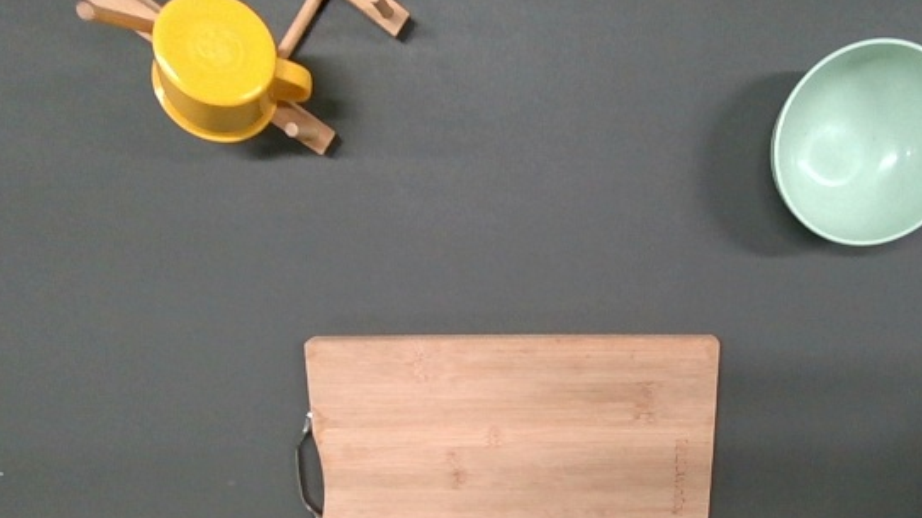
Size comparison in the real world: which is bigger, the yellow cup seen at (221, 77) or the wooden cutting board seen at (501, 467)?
the wooden cutting board
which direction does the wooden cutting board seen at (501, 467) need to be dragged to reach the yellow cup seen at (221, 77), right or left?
left
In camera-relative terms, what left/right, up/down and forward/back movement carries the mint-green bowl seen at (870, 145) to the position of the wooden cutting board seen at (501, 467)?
left: 10.9 inches, down: 9.8 inches and forward: 2.6 inches
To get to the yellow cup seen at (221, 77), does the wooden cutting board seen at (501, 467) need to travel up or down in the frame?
up
